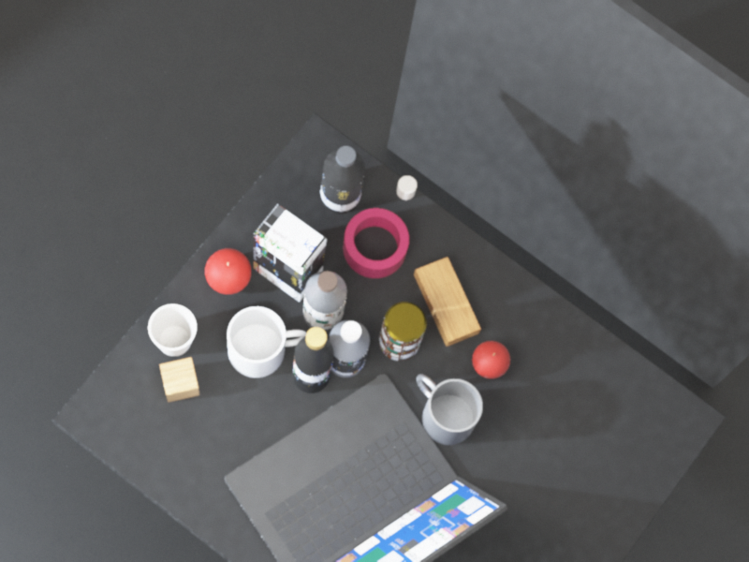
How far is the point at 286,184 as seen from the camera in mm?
2836

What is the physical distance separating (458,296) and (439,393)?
6.50 inches

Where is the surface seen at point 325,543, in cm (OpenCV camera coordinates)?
(-7.6, 40.8, 265.1)

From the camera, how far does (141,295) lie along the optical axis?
11.753 ft

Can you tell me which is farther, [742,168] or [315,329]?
[742,168]

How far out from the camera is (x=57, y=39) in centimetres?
374.2

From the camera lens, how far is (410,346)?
8.772 feet

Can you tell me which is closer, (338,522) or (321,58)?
(338,522)

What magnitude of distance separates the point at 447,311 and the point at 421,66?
0.677 m

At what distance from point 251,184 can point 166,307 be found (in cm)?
102.6

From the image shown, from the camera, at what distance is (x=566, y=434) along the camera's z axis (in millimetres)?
2742

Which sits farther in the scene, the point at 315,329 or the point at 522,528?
the point at 522,528

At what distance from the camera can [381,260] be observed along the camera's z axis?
9.045 feet

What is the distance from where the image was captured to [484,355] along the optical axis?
8.913 ft

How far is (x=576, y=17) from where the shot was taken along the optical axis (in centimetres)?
272.0

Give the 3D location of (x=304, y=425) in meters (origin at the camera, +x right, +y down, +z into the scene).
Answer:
(-0.110, 0.229, 2.705)

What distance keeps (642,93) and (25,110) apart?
4.916 ft
